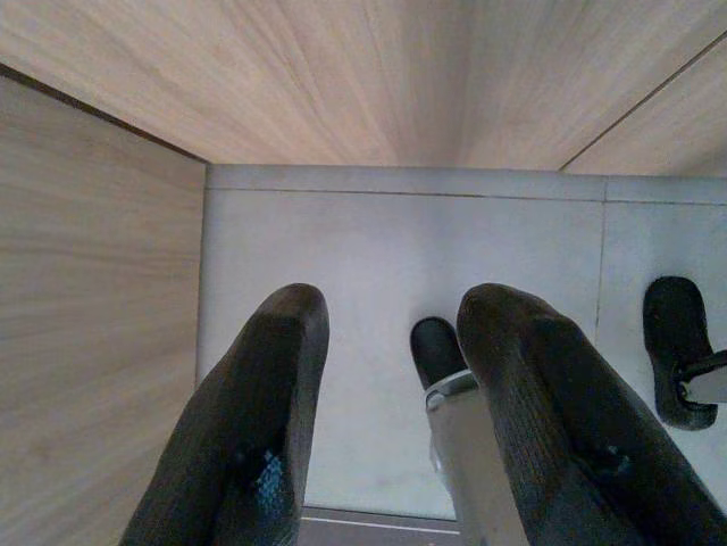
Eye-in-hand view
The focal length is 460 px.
### Please tell me the depth of the surface at [233, 212] as seen from the camera. (Unit: millimetres) Return JSON.
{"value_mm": 721}

### Does the gap between the lens and the surface at [211, 130] exceed 1000 mm? Return JSON.
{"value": false}

### How far off is the surface at [598, 66] from whoever took this picture (millimetres)? Return JSON.
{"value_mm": 306}

### If I'm looking through this camera, how far away is the surface at [265, 51] (millimetres)? Return JSON.
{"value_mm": 312}

### Find the depth of the surface at [376, 237]. (Unit: millimetres) Return JSON.
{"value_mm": 690}

### How far is the surface at [376, 237] to the surface at [598, 66] (millimetres)? Return JSON.
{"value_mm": 418}

